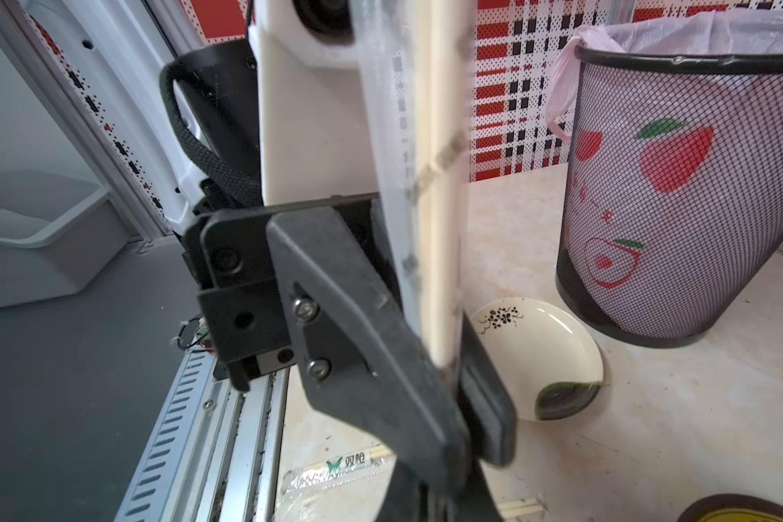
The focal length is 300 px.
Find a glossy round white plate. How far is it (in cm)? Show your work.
Location: (542, 348)
Opposite edges: (515, 297), (574, 413)
Size in the image = √((574 - 515)² + (413 - 297)²) = 130 px
True size ≈ 14.6 cm
Distance = focal length · true size / size in the image = 300 · 14.6 / 130 = 33.7 cm
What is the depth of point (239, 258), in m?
0.098
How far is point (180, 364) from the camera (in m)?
0.377
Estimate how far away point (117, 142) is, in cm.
52.9
